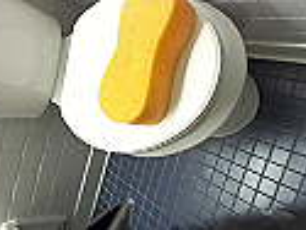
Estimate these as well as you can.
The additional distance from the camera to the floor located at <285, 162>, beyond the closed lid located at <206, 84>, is 28.3 cm.
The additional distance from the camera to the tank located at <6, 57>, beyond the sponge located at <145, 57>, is 24.9 cm.
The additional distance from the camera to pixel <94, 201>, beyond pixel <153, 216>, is 30.2 cm.
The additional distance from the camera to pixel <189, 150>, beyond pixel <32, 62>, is 21.2 cm.
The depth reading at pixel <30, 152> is 90.9 cm.
